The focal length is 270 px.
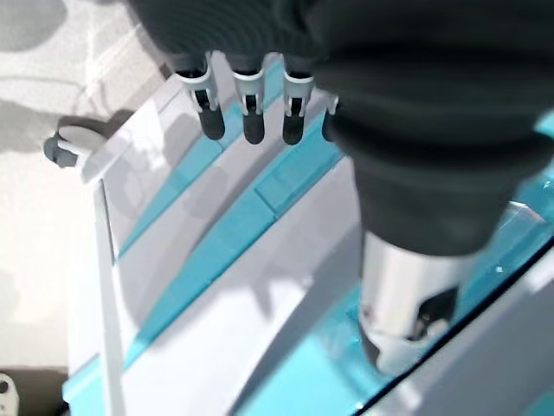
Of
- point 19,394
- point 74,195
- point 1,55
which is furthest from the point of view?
point 19,394

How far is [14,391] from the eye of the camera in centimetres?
73.4

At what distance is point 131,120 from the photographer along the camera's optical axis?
1.628 feet

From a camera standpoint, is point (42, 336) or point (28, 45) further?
point (42, 336)

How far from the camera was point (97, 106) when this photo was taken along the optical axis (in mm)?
470

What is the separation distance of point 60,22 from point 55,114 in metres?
0.137

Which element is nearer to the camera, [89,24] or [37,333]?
[89,24]

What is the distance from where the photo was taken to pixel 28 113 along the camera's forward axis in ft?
1.424

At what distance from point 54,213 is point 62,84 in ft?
0.815

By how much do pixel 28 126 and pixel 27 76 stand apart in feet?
0.252

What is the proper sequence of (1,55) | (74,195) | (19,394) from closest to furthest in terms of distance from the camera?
(1,55)
(74,195)
(19,394)

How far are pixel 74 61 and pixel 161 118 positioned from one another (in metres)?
0.159

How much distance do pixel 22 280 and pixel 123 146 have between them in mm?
403

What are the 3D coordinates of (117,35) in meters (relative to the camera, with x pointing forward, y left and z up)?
(0.432, 0.253, 0.314)

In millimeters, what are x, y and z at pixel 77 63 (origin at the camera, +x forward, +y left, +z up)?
(429, 315, 267)

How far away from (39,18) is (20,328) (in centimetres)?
66.7

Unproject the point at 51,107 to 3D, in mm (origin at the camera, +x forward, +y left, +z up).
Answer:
(444, 369, 203)

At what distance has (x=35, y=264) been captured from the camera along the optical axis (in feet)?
1.898

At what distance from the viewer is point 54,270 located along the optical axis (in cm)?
60.6

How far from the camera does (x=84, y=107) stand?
0.463 m

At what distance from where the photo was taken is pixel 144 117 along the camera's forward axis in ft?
1.547

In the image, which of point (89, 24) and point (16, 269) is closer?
point (89, 24)

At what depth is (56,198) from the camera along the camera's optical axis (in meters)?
0.523
